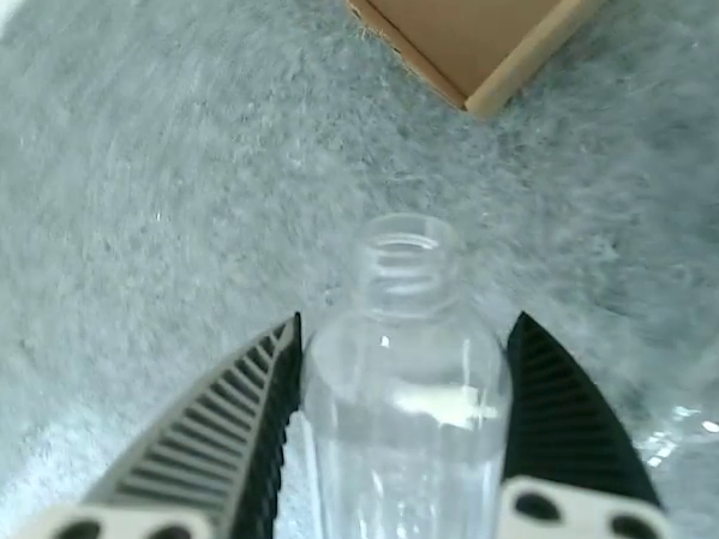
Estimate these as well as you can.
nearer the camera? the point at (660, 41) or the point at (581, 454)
The point at (581, 454)
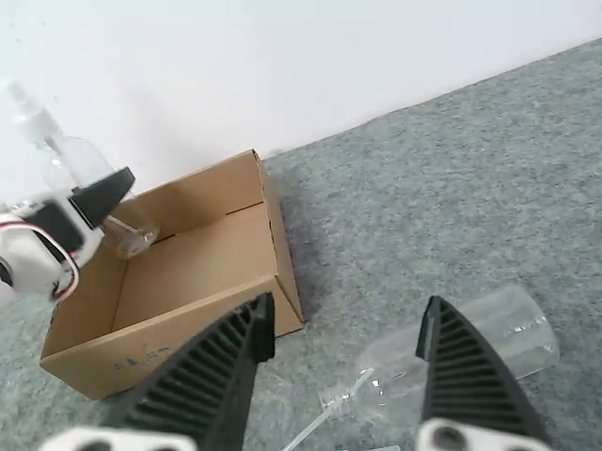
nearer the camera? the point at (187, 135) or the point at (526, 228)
The point at (526, 228)
